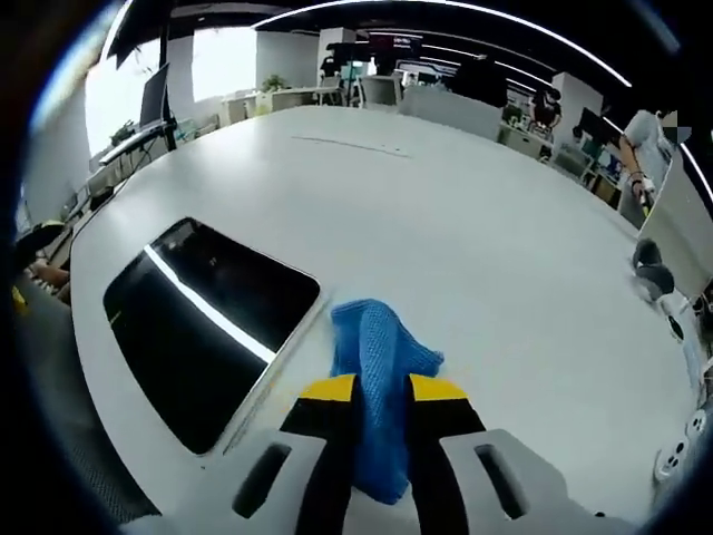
### camera to the blue cloth at (379, 347) distance pls
a. 10.8 centimetres
b. 3.4 centimetres
c. 6.1 centimetres
a. 10.8 centimetres

### In this image, is the spot at pixel (324, 103) over 600 centimetres away from the camera?
a. Yes
b. No
b. No

### Which sits in front relative to the camera, the spot at pixel (472, 317) or the bench at (468, 223)?
a. the spot at pixel (472, 317)
b. the bench at (468, 223)
a. the spot at pixel (472, 317)

### Hey, which is nearer the camera, the spot at pixel (285, 246) or the spot at pixel (397, 304)?
a. the spot at pixel (397, 304)
b. the spot at pixel (285, 246)
a. the spot at pixel (397, 304)

### How far into the scene is the spot at pixel (404, 314), counting from the camera?
a. 16.5 centimetres
b. 34.2 centimetres
a. 16.5 centimetres

### What's the depth of the spot at pixel (559, 233) in this frame?
a. 9.1 centimetres
b. 29.4 centimetres
c. 19.9 centimetres
d. 13.5 centimetres
b. 29.4 centimetres

### The spot at pixel (175, 263) — depth?
a. 17.1 centimetres
b. 24.3 centimetres
a. 17.1 centimetres

### How far is the bench at (468, 223) to the spot at pixel (285, 246)?
a. 98.1 centimetres
b. 213.4 centimetres
c. 45.1 centimetres
d. 20.7 centimetres
d. 20.7 centimetres

